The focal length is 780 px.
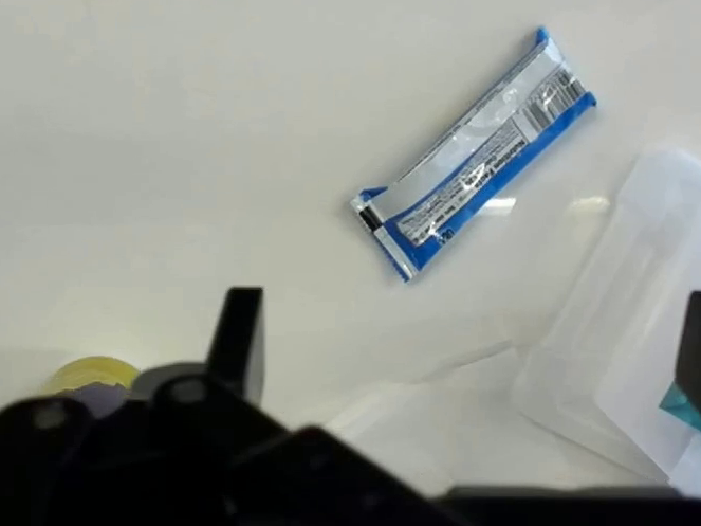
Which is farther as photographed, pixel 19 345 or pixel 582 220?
pixel 582 220

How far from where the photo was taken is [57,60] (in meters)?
0.360

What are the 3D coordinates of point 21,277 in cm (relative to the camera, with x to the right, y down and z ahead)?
(-16.0, 0.7, 37.3)

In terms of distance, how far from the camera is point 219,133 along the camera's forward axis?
14.82 inches

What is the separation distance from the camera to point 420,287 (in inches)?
15.99

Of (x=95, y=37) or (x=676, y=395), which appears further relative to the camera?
(x=95, y=37)

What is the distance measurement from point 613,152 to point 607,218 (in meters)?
0.035

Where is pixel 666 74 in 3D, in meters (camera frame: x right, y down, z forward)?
(0.164, -0.098, 0.408)

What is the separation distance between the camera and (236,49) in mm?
371

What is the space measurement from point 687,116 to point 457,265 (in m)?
0.145

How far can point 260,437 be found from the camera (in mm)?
99

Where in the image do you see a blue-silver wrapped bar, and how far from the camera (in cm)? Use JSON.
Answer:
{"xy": [477, 153], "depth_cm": 38.5}

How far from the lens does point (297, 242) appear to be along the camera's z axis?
392mm

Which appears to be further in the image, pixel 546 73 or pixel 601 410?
pixel 601 410

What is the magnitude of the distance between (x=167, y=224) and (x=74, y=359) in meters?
0.082

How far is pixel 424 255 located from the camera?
392mm

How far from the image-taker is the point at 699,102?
1.354 feet

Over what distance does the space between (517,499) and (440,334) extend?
0.316 metres
